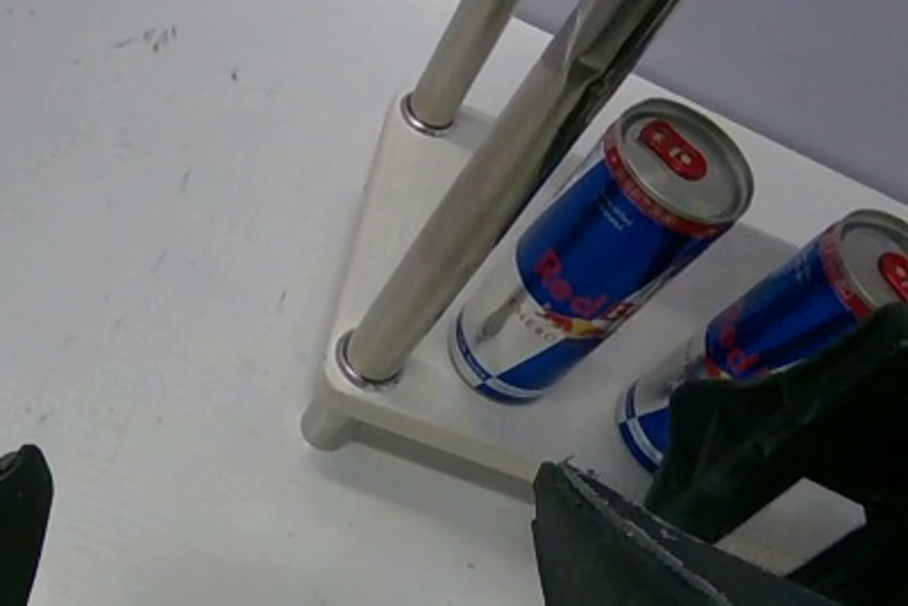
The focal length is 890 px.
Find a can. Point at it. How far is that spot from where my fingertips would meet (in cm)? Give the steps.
Where the fingertips would meet: at (288, 479), depth ≈ 14.9 cm
Can: at (661, 187), depth ≈ 28.1 cm
Ahead = object depth - fingertip depth = 28.1 - 14.9 = 13.2 cm
Right of the fingertips ≈ 11.3 cm
Down from the fingertips ≈ -7.7 cm
Straight-line distance = √(ahead² + right² + down²) = √(13.2² + 11.3² + (-7.7)²) = 19.0 cm
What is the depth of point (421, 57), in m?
0.58
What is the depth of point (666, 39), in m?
0.62
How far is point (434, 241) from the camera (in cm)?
30.1
